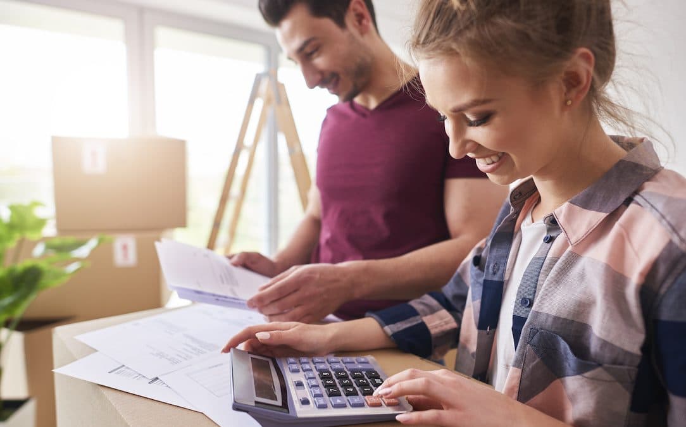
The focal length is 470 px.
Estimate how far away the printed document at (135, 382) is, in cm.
57.5
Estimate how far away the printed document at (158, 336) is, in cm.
71.3
